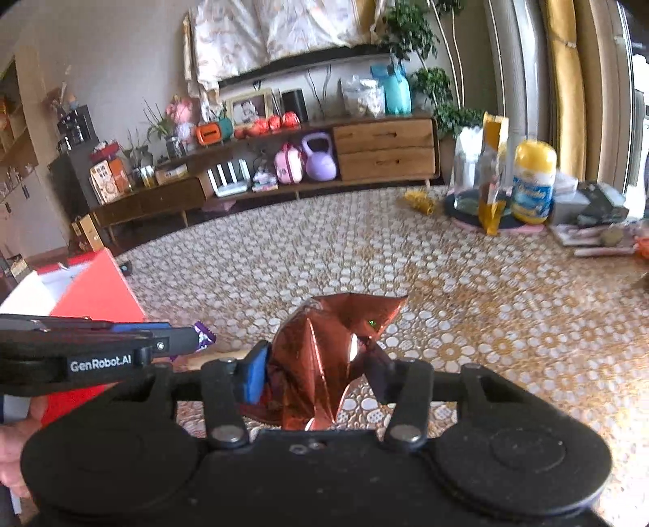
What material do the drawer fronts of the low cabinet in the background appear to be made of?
Wood, or a wood-like material
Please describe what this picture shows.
A black gripper holds a shiny, crumpled packet over a table with a floral-patterned covering, while a long cabinet bearing plants and various household items stands against the wall behind it.
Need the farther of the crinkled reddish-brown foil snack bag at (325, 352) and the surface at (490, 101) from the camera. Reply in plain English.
It's the surface at (490, 101).
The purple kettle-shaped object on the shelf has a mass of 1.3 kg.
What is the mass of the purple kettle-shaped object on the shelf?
The purple kettle-shaped object has a mass of 1.3 kg.
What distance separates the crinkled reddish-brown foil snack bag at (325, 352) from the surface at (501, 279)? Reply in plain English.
approx 24.3 centimeters
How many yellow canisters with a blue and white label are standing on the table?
One
